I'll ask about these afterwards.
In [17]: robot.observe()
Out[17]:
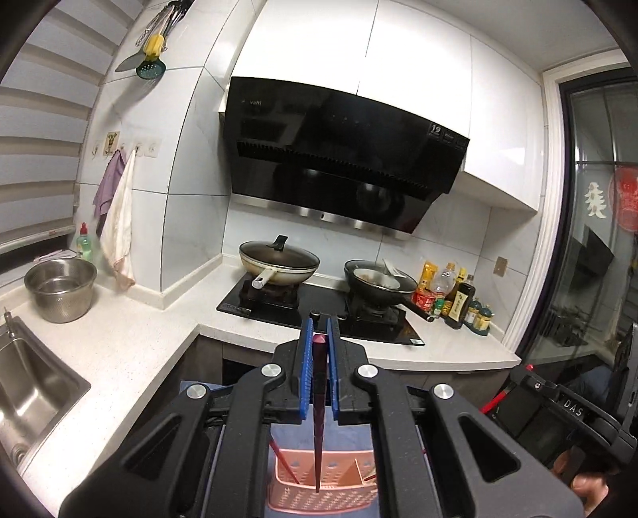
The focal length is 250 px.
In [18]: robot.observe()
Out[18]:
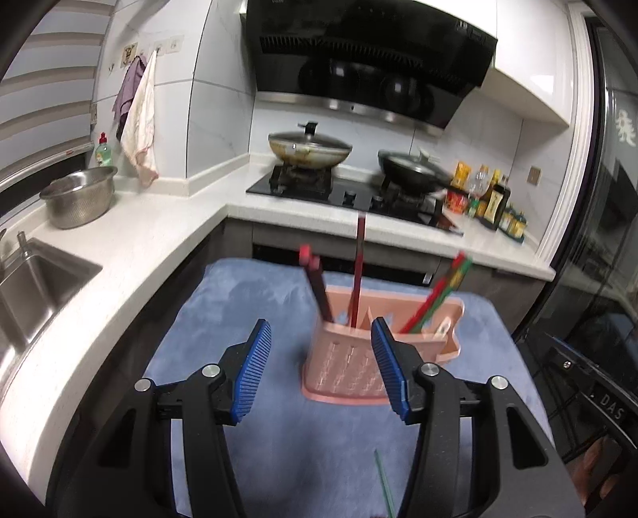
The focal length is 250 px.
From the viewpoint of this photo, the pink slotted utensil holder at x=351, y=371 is 0.25m away.
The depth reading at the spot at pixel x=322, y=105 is 0.94m.
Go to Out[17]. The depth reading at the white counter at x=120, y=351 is 0.41m.
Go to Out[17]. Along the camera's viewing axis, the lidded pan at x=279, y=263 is 0.86m out.
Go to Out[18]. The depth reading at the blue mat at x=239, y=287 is 0.44m.
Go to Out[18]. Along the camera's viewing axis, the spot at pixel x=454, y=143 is 1.01m out.
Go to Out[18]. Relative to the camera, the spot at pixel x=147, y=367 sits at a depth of 0.26m.
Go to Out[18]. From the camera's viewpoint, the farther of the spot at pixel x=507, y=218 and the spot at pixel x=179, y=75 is the spot at pixel x=507, y=218.
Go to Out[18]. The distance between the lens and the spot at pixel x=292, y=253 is 0.73m.
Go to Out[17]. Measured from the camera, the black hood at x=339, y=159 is 0.81m away.
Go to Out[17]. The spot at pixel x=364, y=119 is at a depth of 0.71m.
